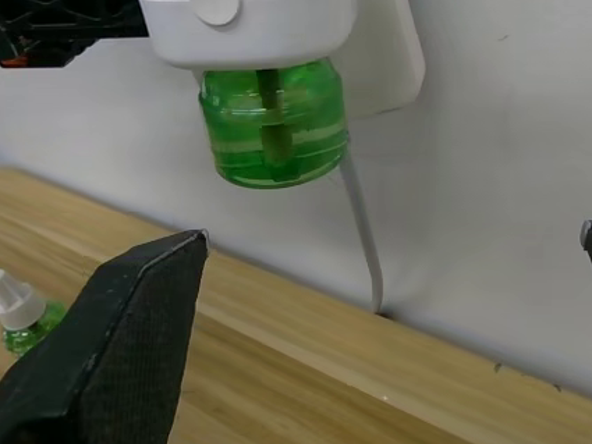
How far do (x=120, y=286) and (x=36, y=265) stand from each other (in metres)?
0.45

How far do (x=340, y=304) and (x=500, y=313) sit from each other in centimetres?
10.7

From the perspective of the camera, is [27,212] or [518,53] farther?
[27,212]

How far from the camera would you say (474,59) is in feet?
0.77

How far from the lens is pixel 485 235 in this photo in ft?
0.99

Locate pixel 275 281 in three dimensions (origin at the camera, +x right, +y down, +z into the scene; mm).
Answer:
(-15, 44, 408)

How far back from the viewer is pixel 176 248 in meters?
0.09

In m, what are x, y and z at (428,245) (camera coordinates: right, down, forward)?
(0.083, 0.015, 0.338)

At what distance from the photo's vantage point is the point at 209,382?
35.2cm

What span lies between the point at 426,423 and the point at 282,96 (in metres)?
0.23

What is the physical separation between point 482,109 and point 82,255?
0.36 m

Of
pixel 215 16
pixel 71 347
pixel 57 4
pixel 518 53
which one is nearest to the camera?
pixel 71 347

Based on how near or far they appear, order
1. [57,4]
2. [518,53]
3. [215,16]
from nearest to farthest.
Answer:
[215,16]
[57,4]
[518,53]

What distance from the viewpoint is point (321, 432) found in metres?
0.31

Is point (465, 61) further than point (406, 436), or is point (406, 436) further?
point (406, 436)

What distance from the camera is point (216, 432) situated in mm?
326

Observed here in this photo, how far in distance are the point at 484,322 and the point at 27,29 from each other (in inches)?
11.75

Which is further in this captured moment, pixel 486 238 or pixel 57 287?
pixel 57 287

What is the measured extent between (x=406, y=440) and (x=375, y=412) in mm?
24

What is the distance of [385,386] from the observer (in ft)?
1.07

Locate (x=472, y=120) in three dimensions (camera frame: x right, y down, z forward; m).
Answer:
(0.085, -0.049, 0.254)

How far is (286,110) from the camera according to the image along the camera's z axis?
0.14 metres

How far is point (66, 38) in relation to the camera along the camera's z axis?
18.0 centimetres
